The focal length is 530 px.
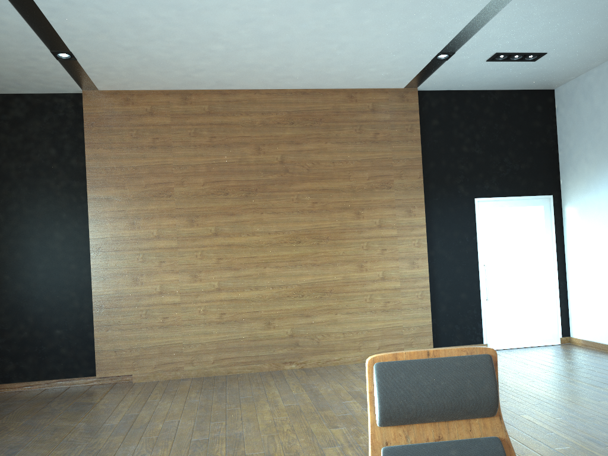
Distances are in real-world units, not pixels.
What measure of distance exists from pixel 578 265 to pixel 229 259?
4852 mm

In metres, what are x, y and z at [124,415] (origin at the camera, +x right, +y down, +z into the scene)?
(-1.74, 1.59, 5.12)

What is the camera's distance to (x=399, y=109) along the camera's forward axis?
23.7ft

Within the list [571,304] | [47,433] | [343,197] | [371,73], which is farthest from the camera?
[571,304]

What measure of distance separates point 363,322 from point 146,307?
283cm

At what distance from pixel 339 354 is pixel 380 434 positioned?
5.58m

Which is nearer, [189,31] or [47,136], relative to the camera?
[189,31]

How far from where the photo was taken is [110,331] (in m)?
6.61

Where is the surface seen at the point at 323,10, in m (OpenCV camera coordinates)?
(0.18, -2.24, 4.87)

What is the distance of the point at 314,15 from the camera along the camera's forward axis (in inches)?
195

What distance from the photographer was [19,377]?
6.53 meters

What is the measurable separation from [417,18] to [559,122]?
3.62 m

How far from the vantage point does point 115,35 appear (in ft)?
16.9

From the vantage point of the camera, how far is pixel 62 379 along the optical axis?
21.6 feet

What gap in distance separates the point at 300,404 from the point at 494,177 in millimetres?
4450

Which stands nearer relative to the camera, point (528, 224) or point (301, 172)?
point (301, 172)

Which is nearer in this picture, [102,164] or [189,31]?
[189,31]

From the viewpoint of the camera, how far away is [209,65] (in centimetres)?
603

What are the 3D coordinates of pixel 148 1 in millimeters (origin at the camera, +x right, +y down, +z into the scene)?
(-1338, -2161, 4531)

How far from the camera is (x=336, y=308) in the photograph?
7.04m

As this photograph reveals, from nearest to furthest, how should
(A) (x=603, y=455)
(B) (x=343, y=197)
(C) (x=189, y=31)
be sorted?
1. (A) (x=603, y=455)
2. (C) (x=189, y=31)
3. (B) (x=343, y=197)

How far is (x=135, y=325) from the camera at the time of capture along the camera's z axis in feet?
21.8

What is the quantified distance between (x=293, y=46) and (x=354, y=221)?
2443 mm
